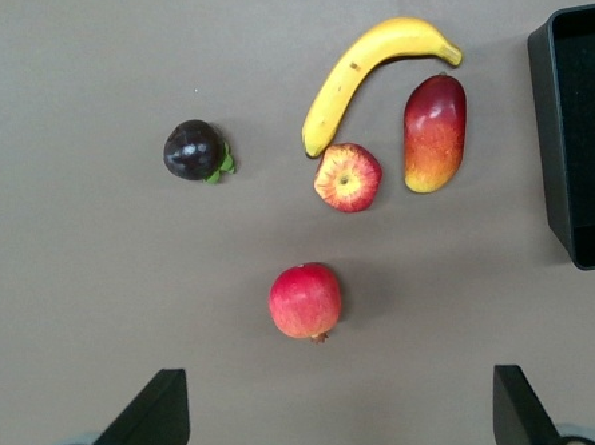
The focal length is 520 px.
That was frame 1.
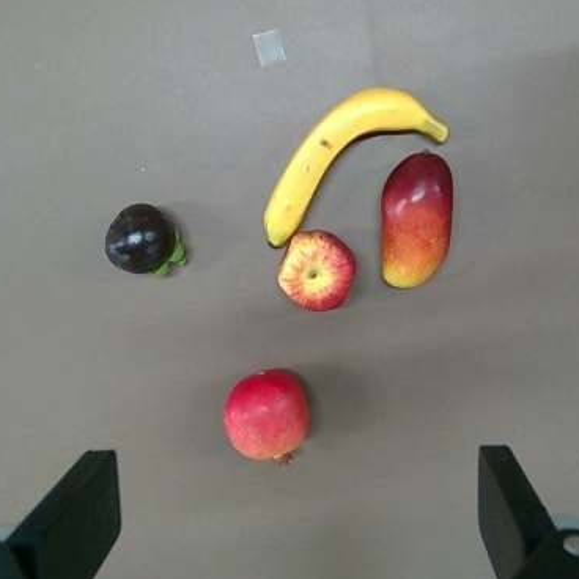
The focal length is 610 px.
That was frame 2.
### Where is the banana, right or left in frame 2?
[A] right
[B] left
A

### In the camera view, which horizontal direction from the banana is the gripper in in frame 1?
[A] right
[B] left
B

